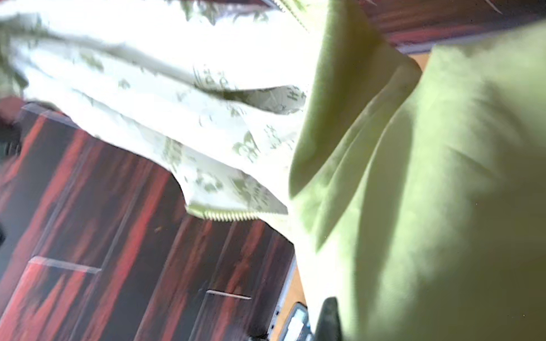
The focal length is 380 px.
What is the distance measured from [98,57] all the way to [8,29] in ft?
0.272

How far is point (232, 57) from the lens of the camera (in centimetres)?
26.7

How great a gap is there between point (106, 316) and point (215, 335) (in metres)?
0.238

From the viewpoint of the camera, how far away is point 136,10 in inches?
11.87

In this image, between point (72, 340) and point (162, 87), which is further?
point (72, 340)

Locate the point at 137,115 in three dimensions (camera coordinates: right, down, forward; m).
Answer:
(-0.103, -0.043, 0.316)

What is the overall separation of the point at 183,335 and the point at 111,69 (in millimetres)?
736

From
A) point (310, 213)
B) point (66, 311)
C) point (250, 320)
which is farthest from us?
point (250, 320)

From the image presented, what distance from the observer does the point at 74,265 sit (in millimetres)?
814

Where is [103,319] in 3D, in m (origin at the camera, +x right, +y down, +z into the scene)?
(-0.313, 0.257, 0.854)

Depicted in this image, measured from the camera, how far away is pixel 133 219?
0.844m

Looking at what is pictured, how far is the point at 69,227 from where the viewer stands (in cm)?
80.1

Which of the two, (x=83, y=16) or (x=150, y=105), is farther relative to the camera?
(x=83, y=16)

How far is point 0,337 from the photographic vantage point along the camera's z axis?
0.788 m

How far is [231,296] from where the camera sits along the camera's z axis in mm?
964

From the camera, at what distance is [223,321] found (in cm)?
96.4

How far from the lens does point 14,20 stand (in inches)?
13.29

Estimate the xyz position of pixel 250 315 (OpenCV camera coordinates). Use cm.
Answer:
(-4.2, 31.7, 99.3)

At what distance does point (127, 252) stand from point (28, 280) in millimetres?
153

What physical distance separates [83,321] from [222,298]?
0.267m

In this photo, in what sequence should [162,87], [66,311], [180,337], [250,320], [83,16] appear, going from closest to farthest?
[162,87] → [83,16] → [66,311] → [180,337] → [250,320]

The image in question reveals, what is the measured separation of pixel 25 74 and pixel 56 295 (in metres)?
0.572
